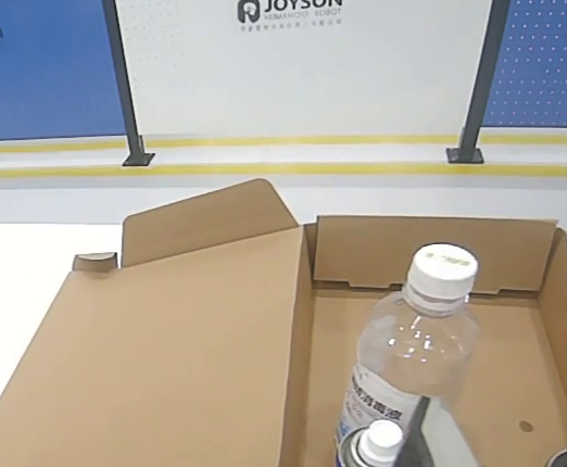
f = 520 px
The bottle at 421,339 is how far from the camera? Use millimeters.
About 294 mm from the camera.

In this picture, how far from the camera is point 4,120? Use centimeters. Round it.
Maybe 262 cm.

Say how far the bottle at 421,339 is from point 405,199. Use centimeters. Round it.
Straight line: 196 cm.

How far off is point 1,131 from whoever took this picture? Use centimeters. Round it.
Around 266 cm.

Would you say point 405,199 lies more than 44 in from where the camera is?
Yes.

